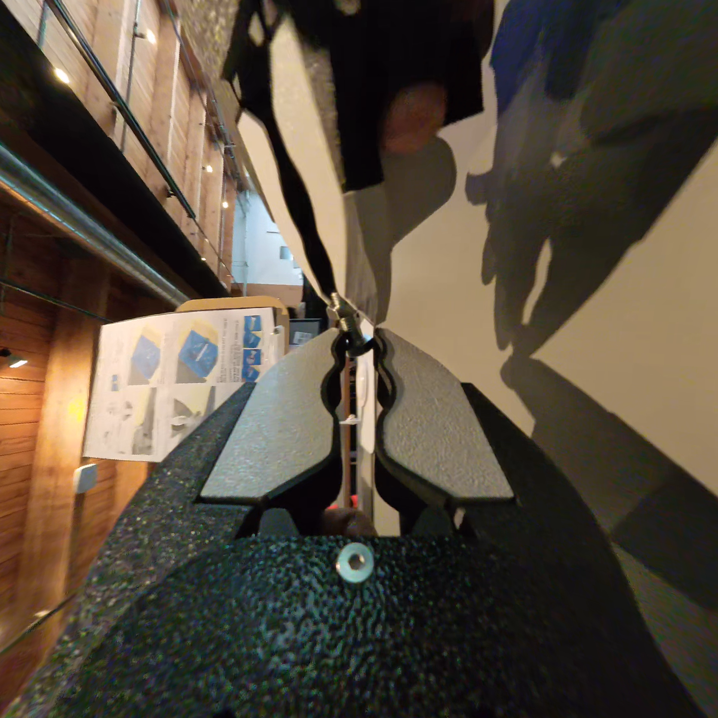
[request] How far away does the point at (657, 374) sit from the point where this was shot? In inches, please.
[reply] I'd say 3.3 inches.
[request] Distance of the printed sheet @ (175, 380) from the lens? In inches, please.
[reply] Roughly 22.5 inches from the viewpoint.
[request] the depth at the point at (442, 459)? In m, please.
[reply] Somewhere near 0.072 meters.
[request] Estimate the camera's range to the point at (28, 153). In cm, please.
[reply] 218.2 centimeters from the camera.
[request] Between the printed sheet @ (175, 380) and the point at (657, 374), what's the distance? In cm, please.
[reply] approx 65.4 centimeters
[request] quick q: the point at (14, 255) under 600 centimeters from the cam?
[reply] Yep
